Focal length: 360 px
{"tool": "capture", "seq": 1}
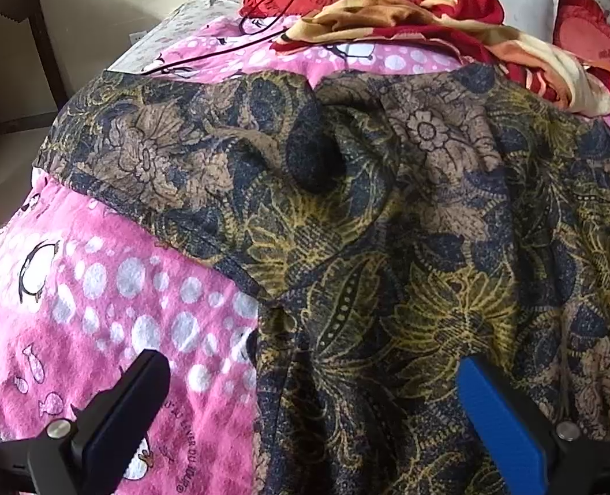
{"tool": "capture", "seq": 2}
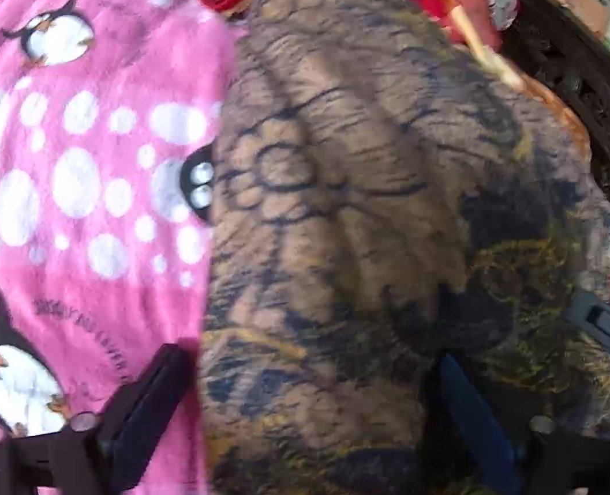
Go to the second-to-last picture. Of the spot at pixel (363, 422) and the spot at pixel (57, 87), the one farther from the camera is the spot at pixel (57, 87).
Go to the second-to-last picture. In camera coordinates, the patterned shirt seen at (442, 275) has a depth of 189 mm.
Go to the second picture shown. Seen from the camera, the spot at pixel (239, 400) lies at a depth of 85 mm.
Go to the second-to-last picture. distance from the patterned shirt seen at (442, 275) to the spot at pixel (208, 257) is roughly 131 mm
